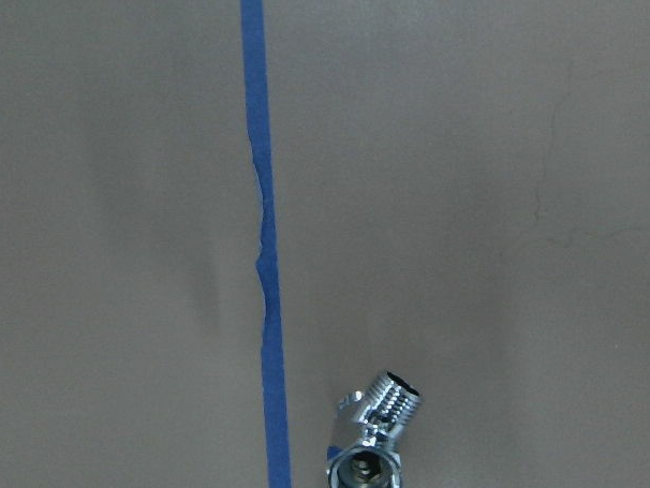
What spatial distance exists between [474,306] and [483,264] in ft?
0.06

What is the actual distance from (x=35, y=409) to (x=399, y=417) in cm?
16.4

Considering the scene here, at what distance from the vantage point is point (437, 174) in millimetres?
217

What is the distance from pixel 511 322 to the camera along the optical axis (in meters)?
0.22

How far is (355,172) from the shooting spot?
21.8 centimetres

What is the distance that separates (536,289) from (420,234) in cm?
5.6

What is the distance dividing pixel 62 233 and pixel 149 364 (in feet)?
0.23

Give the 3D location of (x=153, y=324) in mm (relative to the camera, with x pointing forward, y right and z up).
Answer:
(222, -77, -36)

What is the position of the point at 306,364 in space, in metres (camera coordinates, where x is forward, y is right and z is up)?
(0.220, -0.008, -0.053)

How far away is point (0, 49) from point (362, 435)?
0.23m

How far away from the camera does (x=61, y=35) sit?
0.22m

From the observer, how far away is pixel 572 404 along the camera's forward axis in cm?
21.7

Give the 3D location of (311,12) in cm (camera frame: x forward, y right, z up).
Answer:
(21.7, -0.6, 10.2)

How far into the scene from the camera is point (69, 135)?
22.2 centimetres

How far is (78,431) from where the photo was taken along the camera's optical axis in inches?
8.80

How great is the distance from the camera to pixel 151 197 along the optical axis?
0.22 metres

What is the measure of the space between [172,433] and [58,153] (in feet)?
0.45

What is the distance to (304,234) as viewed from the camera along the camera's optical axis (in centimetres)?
21.9
